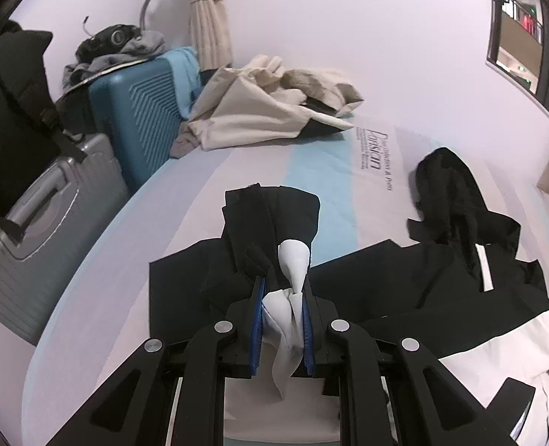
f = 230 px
**Question:** Is the spot at column 284, row 77 in excess of 40 cm from the lens?
**Answer:** Yep

**Question:** Which is nearer in depth, the spot at column 407, row 99 or the spot at column 380, row 359?
**Answer:** The spot at column 380, row 359

**Question:** For this image, determine the depth of the spot at column 139, row 181.
**Answer:** 47.7 cm

**Question:** How far from the camera would you say the spot at column 446, row 83 is?
**Answer:** 51.6 cm

**Question:** How far does the spot at column 301, row 80 lie from the point of view of this shot?
**Answer:** 61.0 cm

**Question:** Length of the straight line joining the spot at column 139, row 181 and the spot at column 380, row 359?
**Answer:** 57.0 cm

